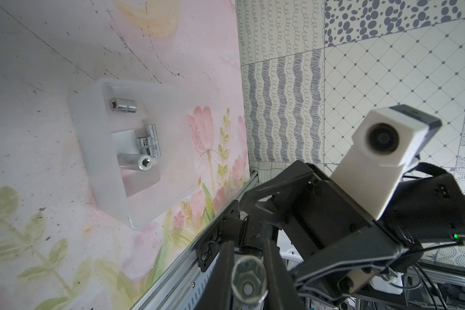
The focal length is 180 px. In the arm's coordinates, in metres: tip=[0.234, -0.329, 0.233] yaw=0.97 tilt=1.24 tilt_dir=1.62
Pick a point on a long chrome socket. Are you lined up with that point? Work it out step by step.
Long chrome socket: pixel (248, 282)
Spot straight below the gripper: (53, 218)
Offset right in the picture ~ -0.025 m (measured in the arm's xy plane; from this camera angle, the point appears right of the landing spot)
Offset up in the picture ~ 0.000 m
Picture right, in the arm's axes = (cos(yaw), sin(yaw)) = (cos(0.97), sin(0.97)) = (0.565, 0.825)
Picture up, in the arm's axes = (-sin(yaw), cos(yaw)) = (-0.825, 0.565)
Move = offset right * picture right + offset up * picture up = -0.025 * (0.565, 0.825) + 0.000 * (-0.825, 0.565) = (-0.014, -0.021) m
New position = tip + move = (0.234, -0.329) + (-0.014, -0.021) = (0.220, -0.350) m
Length of the move = sqrt((-0.014)**2 + (-0.021)**2) = 0.025 m
Lined up (within 0.02 m)? 0.025 >= 0.02, so no
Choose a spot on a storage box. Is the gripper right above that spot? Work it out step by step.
Storage box: pixel (92, 152)
Spot straight below the gripper: (53, 218)
Offset right in the picture ~ 0.011 m
Offset up in the picture ~ 0.063 m
Picture right, in the arm's axes = (cos(yaw), sin(yaw)) = (cos(0.97), sin(0.97)) = (0.565, 0.825)
Picture up, in the arm's axes = (-sin(yaw), cos(yaw)) = (-0.825, 0.565)
Move = offset right * picture right + offset up * picture up = 0.011 * (0.565, 0.825) + 0.063 * (-0.825, 0.565) = (-0.046, 0.045) m
New position = tip + move = (0.234, -0.329) + (-0.046, 0.045) = (0.188, -0.284) m
Length of the move = sqrt((-0.046)**2 + 0.045**2) = 0.064 m
Lined up (within 0.02 m)? 0.064 >= 0.02, so no
